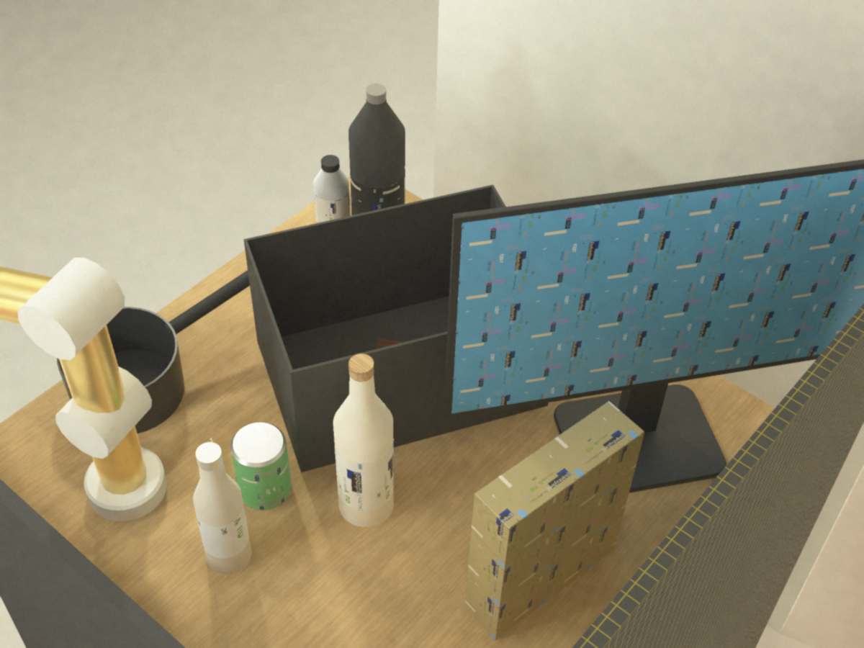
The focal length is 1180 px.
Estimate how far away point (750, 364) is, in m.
1.628
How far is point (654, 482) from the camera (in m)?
1.656
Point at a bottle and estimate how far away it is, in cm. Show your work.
Pixel: (363, 449)
Endpoints: (335, 440), (392, 439)
Span in pixels = √((392 − 335)² + (440 − 439)²) = 57 px
Real span ≈ 7.3 cm
Depth = focal length × real span / span in pixels = 1180 × 7.3 / 57 = 151.1 cm
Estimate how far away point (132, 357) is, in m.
1.797
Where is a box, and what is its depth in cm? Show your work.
Pixel: (549, 518)
Endpoints: (467, 580), (640, 447)
Span in pixels = √((640 − 467)² + (580 − 447)²) = 218 px
Real span ≈ 27.0 cm
Depth = focal length × real span / span in pixels = 1180 × 27.0 / 218 = 146.1 cm
